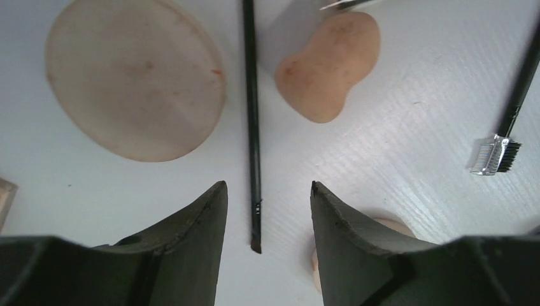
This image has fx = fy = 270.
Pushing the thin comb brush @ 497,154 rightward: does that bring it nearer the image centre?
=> No.
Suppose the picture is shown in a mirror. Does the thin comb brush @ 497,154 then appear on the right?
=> No.
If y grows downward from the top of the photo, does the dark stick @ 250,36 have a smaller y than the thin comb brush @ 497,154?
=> Yes.
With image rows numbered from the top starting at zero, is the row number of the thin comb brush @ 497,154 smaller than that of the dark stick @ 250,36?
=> No.
